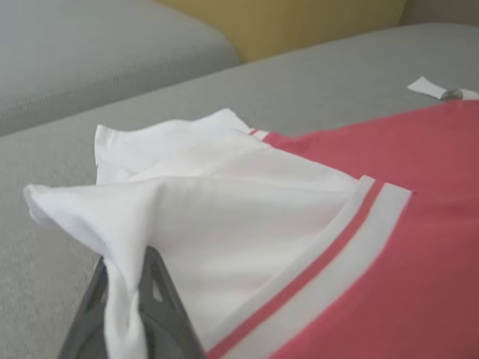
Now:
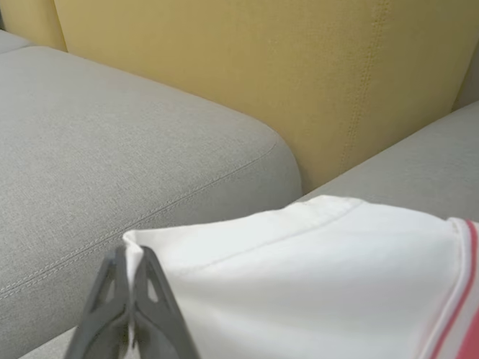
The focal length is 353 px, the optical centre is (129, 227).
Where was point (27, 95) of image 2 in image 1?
[35, 0]
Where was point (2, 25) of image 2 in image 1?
out of view
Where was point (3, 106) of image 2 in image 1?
[13, 6]
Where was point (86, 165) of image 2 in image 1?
[65, 43]
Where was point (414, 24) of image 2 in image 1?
out of view
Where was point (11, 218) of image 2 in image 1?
[0, 71]
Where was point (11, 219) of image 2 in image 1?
[0, 72]
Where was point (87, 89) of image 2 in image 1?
out of view
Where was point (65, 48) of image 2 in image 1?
out of view
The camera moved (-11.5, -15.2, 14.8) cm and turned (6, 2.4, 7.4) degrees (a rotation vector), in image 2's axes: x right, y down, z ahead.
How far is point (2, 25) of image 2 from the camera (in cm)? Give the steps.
Same point in image 1: out of view, so can't triangulate
Depth by eye ≈ 186.1 cm
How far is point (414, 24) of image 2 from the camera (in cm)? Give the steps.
Same point in image 1: out of view, so can't triangulate
Depth by eye ≈ 41.7 cm
